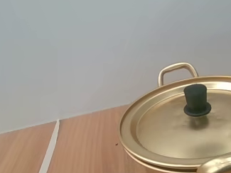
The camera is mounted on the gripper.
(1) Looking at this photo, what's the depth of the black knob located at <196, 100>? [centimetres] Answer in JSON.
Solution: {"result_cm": 27.0}
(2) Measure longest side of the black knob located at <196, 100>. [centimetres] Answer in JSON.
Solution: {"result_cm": 3.3}
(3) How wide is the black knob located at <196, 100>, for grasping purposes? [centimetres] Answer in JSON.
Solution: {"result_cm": 2.1}
